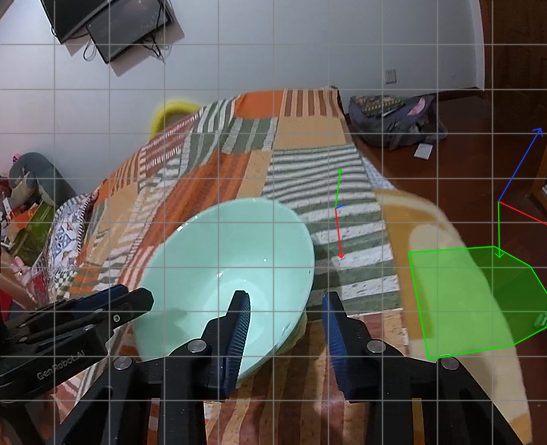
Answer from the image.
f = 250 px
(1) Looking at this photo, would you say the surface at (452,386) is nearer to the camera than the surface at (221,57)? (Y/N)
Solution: Y.
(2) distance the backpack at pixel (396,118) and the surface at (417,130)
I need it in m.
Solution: About 0.148 m.
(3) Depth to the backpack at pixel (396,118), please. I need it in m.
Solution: About 1.038 m.
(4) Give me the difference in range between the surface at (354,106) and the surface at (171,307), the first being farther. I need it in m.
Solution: About 0.985 m.
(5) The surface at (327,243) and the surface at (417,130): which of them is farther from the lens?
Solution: The surface at (417,130).
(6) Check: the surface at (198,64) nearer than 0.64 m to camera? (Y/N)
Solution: N.
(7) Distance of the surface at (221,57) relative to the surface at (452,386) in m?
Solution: About 1.396 m.
